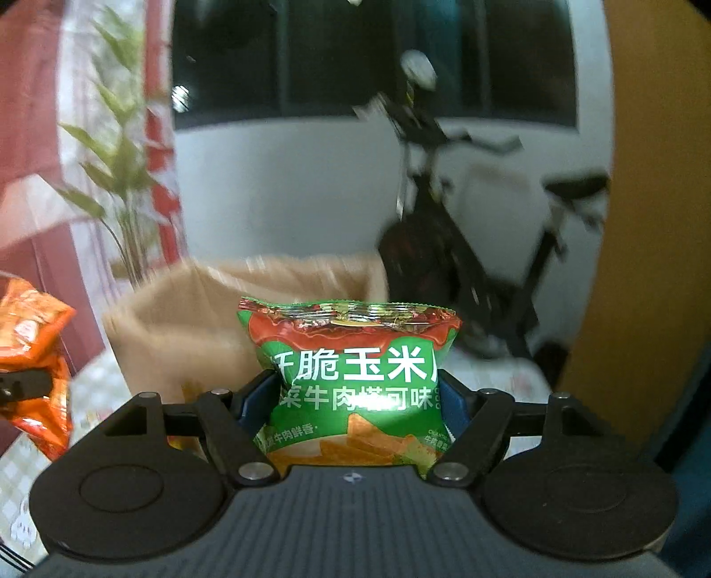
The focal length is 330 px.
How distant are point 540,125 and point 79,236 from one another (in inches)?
58.86

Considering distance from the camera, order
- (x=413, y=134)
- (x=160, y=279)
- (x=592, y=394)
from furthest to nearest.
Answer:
(x=413, y=134) > (x=592, y=394) > (x=160, y=279)

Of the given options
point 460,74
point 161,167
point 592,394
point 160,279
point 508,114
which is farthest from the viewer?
point 460,74

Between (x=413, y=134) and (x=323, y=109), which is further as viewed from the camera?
(x=323, y=109)

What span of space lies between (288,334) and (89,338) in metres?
0.747

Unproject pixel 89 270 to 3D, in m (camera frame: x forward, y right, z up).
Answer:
(0.570, -0.599, 0.054)

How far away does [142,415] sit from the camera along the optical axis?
0.074 metres

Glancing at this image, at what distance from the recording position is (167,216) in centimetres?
80.4

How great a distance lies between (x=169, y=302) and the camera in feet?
1.303

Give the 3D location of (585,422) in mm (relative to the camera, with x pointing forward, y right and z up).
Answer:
(66, 60, -33)

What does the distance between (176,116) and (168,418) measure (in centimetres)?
141.6

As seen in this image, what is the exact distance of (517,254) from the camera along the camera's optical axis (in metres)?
1.278

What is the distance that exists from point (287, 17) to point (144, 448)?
172.6cm

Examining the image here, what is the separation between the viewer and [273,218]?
1.336 meters

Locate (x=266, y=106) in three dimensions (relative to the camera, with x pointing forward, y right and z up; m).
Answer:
(1.281, -0.393, 0.846)

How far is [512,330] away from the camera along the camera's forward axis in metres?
1.134

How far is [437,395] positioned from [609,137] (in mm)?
1223

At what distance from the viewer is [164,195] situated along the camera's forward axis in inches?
30.60

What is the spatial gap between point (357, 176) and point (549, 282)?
986 mm

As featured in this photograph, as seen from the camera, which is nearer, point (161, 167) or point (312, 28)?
point (161, 167)

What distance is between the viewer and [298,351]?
0.122m

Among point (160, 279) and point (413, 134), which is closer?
point (160, 279)

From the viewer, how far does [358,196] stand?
155.3 centimetres
